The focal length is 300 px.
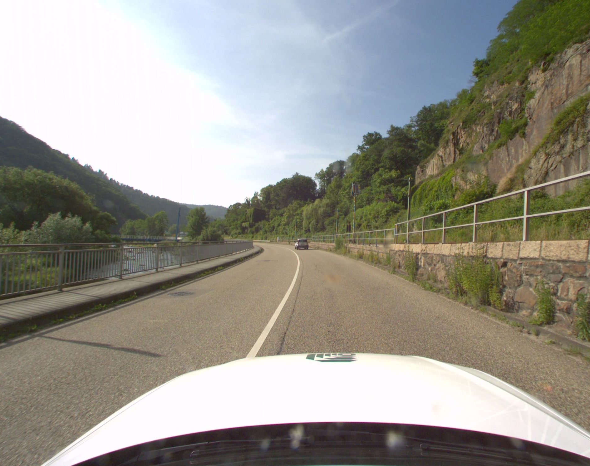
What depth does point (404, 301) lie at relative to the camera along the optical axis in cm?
709

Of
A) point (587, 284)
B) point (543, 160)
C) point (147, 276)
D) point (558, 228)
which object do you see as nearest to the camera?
point (587, 284)

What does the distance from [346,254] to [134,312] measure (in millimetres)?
20590

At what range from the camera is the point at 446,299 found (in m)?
7.13

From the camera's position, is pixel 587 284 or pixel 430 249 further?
pixel 430 249

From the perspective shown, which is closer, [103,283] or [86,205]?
[103,283]

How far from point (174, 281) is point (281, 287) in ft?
13.5

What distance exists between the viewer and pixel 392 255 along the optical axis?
41.9 ft

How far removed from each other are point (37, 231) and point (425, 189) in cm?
6027

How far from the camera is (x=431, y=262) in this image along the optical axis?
32.5ft

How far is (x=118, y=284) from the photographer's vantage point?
10.0m

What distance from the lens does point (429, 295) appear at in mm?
7673

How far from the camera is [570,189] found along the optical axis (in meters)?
15.8

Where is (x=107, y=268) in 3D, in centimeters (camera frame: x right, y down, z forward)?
(-580, 111, 1024)

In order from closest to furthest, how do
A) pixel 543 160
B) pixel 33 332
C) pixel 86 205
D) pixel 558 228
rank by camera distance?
pixel 33 332
pixel 558 228
pixel 543 160
pixel 86 205

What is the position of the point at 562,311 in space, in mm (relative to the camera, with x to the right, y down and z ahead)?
(4167, 1199, 4253)

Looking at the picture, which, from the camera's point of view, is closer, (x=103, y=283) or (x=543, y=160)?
(x=103, y=283)

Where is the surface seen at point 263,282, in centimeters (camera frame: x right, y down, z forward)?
(-109, 182, 1138)

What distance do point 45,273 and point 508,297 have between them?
10.6m

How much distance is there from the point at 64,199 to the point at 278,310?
243 feet

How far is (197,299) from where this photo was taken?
27.6 feet

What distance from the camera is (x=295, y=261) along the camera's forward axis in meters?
21.5

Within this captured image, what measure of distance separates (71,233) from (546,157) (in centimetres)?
5999
